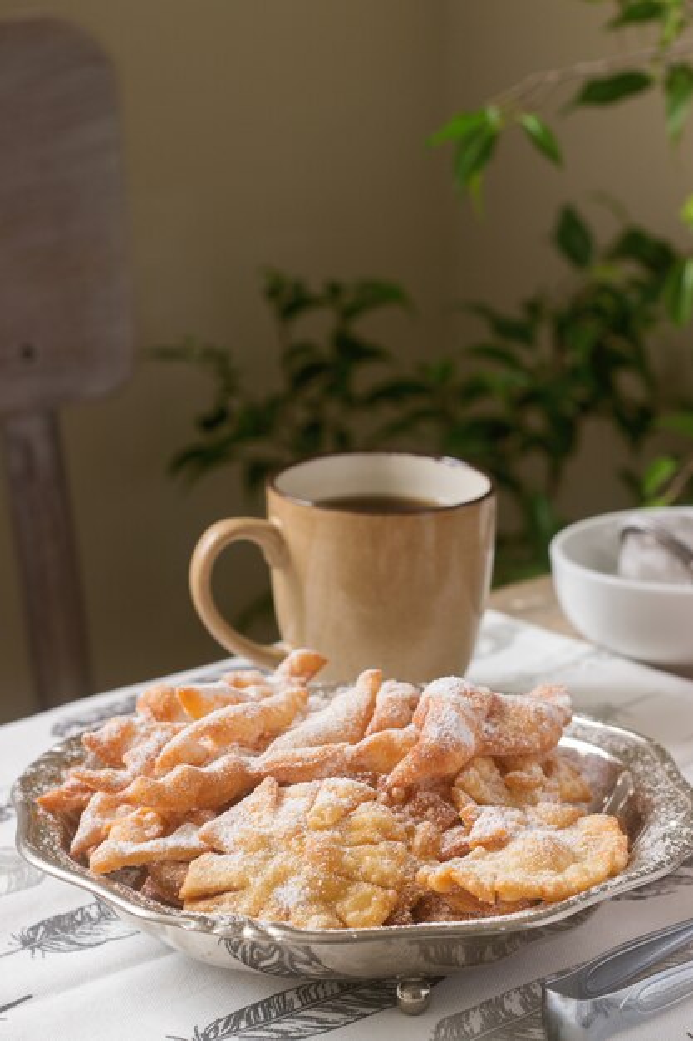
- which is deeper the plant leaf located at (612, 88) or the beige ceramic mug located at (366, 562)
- The plant leaf sits farther back.
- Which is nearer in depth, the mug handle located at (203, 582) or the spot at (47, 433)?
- The nearer one is the mug handle located at (203, 582).
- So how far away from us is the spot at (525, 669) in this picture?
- It's about 0.92 meters away.
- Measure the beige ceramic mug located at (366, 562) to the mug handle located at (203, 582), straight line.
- Close to 0.06 meters.
